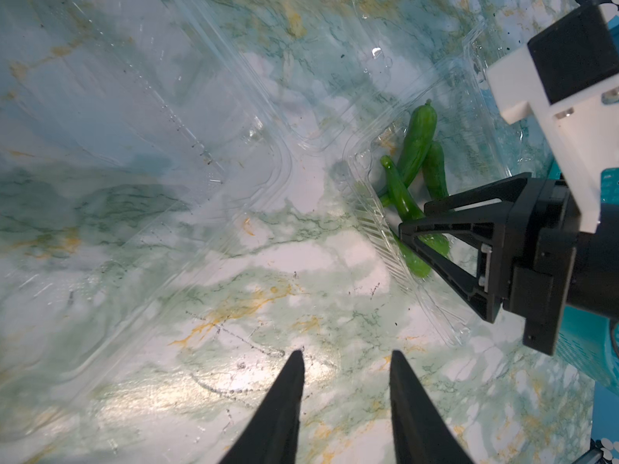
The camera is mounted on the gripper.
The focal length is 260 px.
fingertips to the open container @ column 379, row 237 along approach axis: 132 millimetres
side offset the open container @ column 379, row 237: right 33 millimetres
